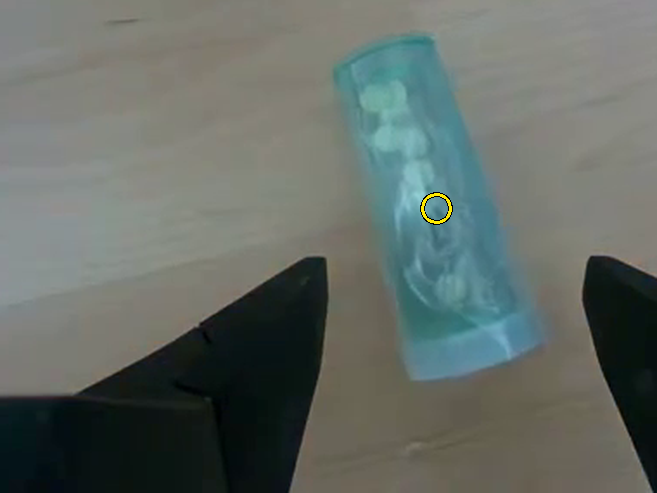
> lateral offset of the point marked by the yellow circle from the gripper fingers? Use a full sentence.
The left-right offset of the point marked by the yellow circle with respect to the end effector is 0.3 cm left.
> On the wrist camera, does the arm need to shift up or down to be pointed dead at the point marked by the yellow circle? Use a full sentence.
To be aimed dead at the point marked by the yellow circle, I should move in my camera view up.
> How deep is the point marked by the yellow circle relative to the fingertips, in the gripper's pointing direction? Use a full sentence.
The forward offset of the point marked by the yellow circle from the gripper's fingertips along the tool axis is 0.9 cm.
